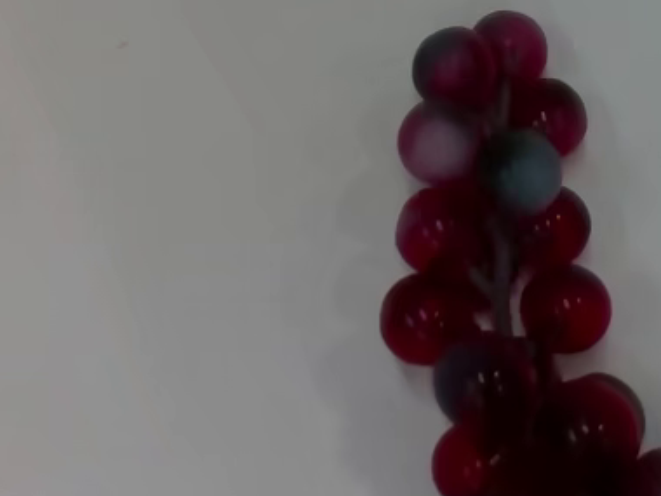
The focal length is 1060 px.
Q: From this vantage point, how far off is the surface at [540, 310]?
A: 8.3 in
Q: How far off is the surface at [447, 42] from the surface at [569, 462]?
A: 3.5 in
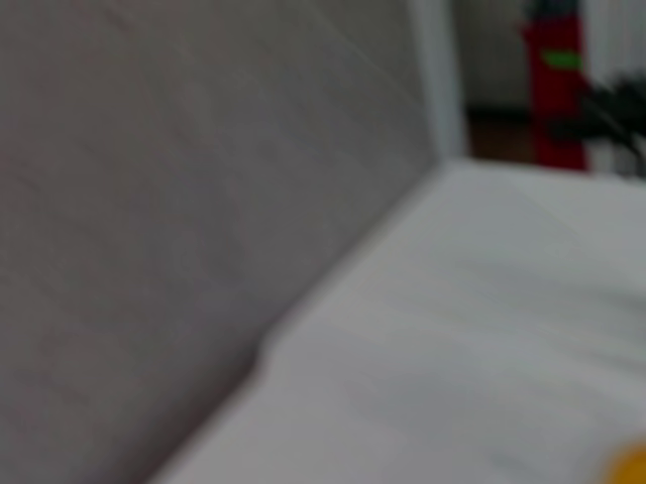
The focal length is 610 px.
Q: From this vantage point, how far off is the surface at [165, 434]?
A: 22.3 in
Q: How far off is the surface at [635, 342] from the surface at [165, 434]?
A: 16.4 in
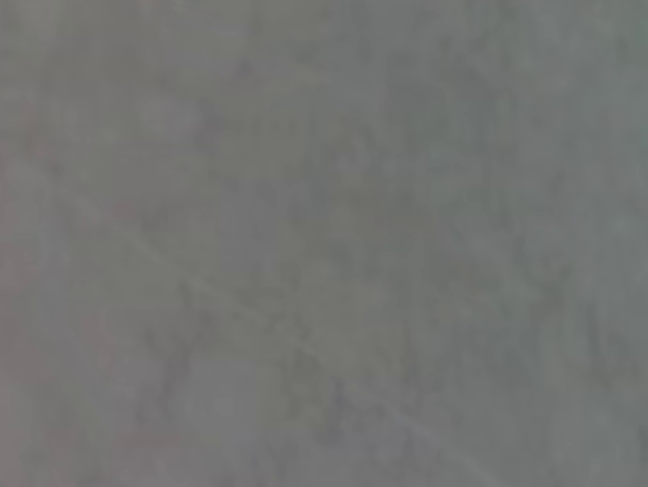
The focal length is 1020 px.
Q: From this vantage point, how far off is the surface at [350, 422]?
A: 17.3 in
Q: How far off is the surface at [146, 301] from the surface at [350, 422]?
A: 4.0 in
